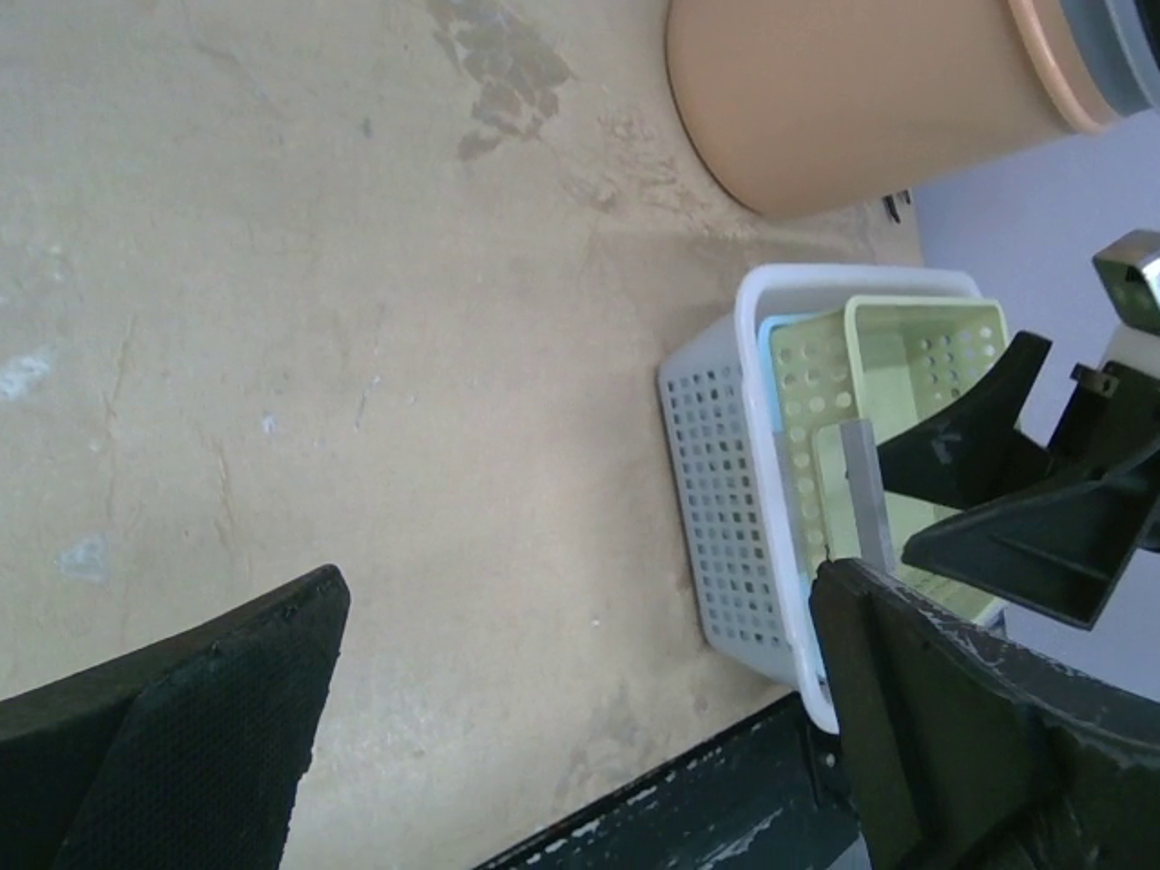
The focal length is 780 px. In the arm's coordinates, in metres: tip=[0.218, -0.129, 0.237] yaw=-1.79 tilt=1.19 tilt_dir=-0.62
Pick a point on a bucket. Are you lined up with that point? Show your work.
Bucket: pixel (849, 98)
Going straight down, the gripper lands at: (206, 585)
Gap right in the picture: about 0.294 m
Gap up in the picture: about 0.298 m
Picture right, in the arm's axes = (cos(yaw), sin(yaw)) = (cos(-1.79), sin(-1.79)) = (-0.217, -0.976)
Picture up, in the arm's axes = (-sin(yaw), cos(yaw)) = (0.976, -0.217)
Move = gap right * picture right + gap up * picture up = 0.294 * (-0.217, -0.976) + 0.298 * (0.976, -0.217) = (0.227, -0.352) m
Target = tip + move = (0.218, -0.129) + (0.227, -0.352) = (0.445, -0.481) m
Length of the move = sqrt(0.227^2 + (-0.352)^2) = 0.419 m
Lined up (within 0.02 m)? 0.419 >= 0.02, so no
